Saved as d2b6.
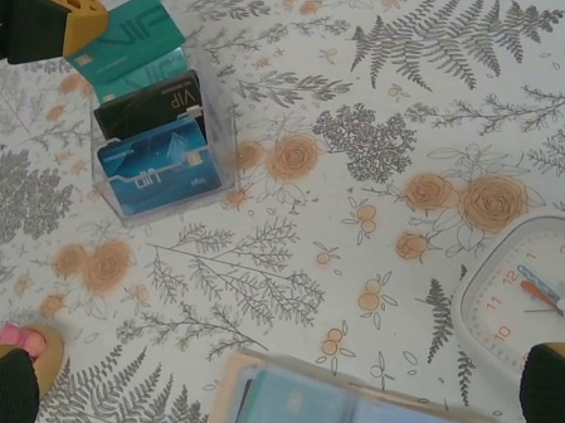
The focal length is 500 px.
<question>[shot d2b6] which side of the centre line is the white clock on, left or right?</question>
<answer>Right.</answer>
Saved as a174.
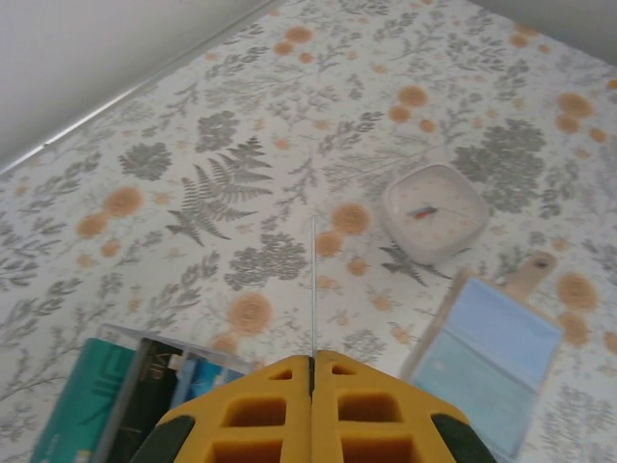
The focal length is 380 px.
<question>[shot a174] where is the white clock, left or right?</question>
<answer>Right.</answer>
